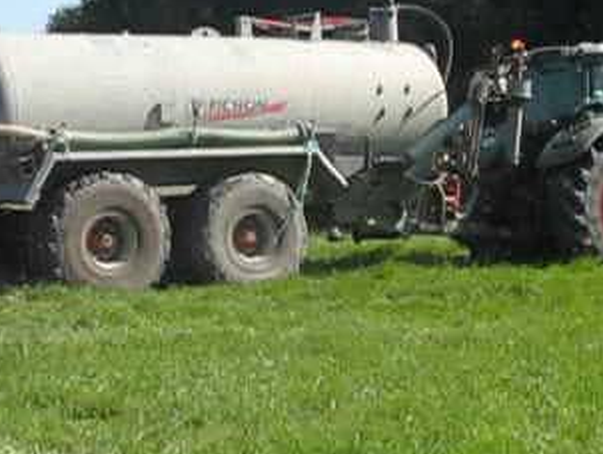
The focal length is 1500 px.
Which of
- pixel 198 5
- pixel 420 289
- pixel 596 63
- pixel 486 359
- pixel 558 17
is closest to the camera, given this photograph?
pixel 486 359

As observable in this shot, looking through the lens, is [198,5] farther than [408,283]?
Yes

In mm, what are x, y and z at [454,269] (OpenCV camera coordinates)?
(1407, 386, 13798)

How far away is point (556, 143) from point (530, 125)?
0.80 m

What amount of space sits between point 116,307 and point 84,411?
4.23m

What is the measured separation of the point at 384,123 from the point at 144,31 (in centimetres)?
2216

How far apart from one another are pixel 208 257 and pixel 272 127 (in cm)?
154

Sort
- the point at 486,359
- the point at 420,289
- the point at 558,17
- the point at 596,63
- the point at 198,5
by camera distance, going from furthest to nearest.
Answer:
the point at 198,5 > the point at 558,17 > the point at 596,63 > the point at 420,289 > the point at 486,359

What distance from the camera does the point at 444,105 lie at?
51.9 ft

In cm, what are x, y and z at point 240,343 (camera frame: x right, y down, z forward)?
(-39, 73, 953)

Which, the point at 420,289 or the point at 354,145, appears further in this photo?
the point at 354,145

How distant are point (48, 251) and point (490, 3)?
60.3 feet

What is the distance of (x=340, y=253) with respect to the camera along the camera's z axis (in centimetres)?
1662

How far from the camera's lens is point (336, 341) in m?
9.46

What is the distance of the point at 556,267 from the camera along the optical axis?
44.9 feet

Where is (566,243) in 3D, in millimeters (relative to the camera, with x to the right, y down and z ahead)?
(2496, 150, 14114)

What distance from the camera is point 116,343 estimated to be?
961cm

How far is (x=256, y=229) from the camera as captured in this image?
1424cm

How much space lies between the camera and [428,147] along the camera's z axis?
1452 centimetres

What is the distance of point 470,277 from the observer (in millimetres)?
12876

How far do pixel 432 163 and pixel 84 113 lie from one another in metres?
3.36

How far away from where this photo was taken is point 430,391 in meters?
7.45

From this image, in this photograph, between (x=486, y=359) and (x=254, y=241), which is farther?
(x=254, y=241)
